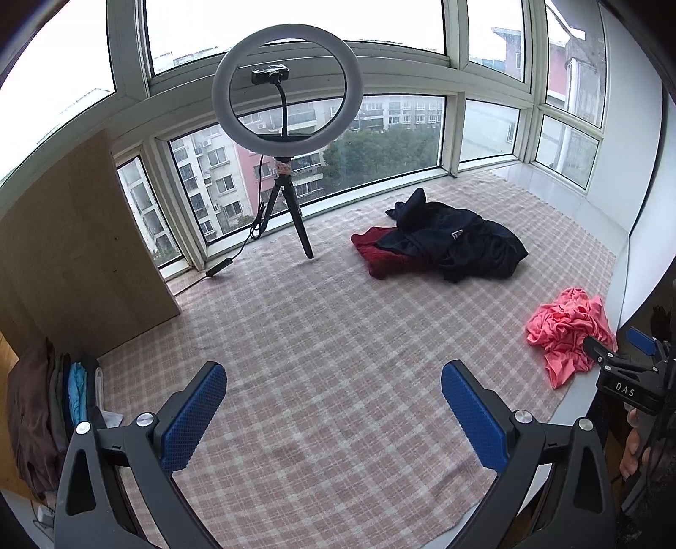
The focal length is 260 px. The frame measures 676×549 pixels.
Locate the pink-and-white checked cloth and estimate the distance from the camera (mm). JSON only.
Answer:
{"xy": [338, 338], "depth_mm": 405}

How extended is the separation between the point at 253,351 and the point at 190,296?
0.724ft

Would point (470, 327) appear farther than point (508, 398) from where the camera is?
Yes

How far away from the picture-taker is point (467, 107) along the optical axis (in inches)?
27.80

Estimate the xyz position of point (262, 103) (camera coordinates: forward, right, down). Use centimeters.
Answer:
(39.9, -14.1, -35.7)

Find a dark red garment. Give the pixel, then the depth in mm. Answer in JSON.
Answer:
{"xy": [387, 260], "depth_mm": 483}

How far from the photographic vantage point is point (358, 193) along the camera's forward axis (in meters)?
0.708

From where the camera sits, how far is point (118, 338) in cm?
40.0

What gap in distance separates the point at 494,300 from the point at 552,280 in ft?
0.692

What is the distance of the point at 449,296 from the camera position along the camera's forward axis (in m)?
0.446

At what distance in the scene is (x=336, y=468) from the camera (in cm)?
26.5

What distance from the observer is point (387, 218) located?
637 millimetres

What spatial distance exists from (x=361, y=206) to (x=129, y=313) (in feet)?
2.064

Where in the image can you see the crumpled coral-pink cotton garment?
(566, 334)

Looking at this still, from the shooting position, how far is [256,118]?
17.64 inches

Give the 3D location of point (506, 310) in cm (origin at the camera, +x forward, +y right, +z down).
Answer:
(40.9, 32.6, 4.7)

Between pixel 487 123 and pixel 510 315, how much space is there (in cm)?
93.4

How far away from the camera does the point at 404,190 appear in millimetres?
746

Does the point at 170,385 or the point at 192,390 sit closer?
the point at 192,390

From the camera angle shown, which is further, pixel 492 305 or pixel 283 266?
pixel 283 266
